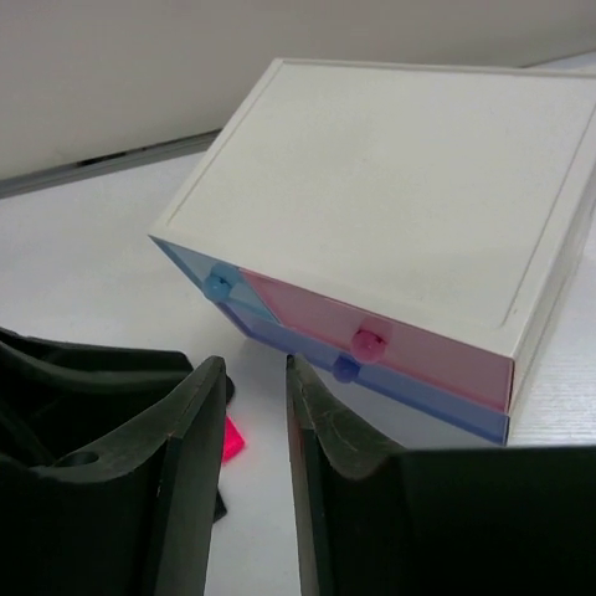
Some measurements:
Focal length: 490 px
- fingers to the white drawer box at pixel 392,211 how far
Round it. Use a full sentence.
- The gap from the gripper tips to the white drawer box at pixel 392,211 is around 15 centimetres.
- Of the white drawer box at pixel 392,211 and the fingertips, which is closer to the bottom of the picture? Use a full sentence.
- The fingertips are nearer the bottom of the picture than the white drawer box at pixel 392,211.
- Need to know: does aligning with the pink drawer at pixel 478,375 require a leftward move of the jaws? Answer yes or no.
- No
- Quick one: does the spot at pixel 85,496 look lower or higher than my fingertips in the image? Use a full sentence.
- The spot at pixel 85,496 is lower in the image.
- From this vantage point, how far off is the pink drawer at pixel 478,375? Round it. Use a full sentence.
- The pink drawer at pixel 478,375 has a depth from the camera of 24 centimetres.
